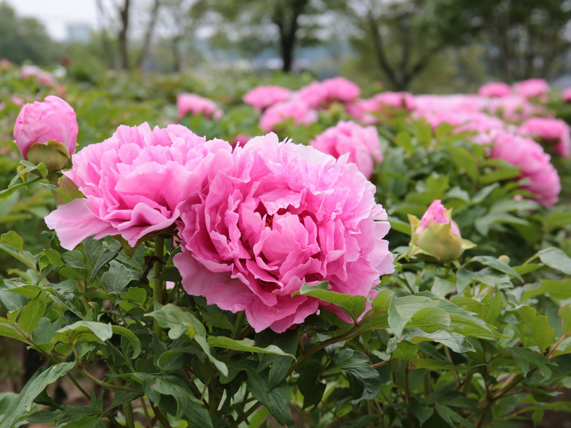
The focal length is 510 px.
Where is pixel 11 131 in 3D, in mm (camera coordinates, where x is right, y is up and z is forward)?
(-1021, 306, 1879)

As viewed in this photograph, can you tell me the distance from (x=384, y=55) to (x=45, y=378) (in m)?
31.5

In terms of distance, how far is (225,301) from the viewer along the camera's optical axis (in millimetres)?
594

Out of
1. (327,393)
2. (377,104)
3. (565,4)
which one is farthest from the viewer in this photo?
(565,4)

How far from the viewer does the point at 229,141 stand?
2054mm

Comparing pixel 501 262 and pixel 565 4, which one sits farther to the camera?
pixel 565 4

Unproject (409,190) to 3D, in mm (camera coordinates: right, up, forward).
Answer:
(393, 74, 1613)

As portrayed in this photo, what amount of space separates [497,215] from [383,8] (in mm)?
31021

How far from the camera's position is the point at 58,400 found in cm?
181

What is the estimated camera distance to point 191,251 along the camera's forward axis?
0.60 meters

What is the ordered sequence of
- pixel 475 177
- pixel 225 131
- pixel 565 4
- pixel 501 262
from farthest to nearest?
pixel 565 4 → pixel 225 131 → pixel 475 177 → pixel 501 262

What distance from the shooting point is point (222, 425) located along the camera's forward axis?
0.68 meters

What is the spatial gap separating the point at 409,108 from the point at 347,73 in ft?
116

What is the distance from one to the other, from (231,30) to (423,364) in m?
33.2

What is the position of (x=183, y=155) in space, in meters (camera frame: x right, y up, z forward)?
(-0.13, 0.07, 0.64)

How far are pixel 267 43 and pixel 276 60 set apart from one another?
2.05 meters

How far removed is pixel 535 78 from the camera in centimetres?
1890

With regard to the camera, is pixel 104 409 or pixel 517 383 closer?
pixel 104 409

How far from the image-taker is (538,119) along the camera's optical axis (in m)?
2.74

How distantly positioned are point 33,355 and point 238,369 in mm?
1823

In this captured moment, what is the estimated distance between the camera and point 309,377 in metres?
0.74

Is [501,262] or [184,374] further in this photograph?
[501,262]

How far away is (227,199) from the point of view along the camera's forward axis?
613 mm
